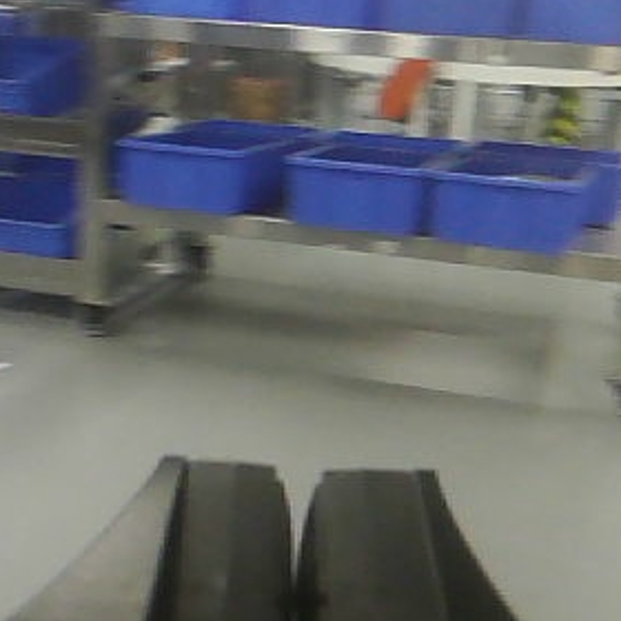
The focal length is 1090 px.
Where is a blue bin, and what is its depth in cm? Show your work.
Pixel: (364, 182)
Opposite edges: (288, 176), (427, 188)
Span in pixels = sqrt((427 - 288)^2 + (188 - 176)^2) = 140 px
Actual span: about 36.5 cm
Distance = focal length * actual span / span in pixels = 1090 * 36.5 / 140 = 284.2 cm
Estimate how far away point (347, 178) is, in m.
2.759
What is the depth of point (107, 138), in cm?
300.6
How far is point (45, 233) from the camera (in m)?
3.214
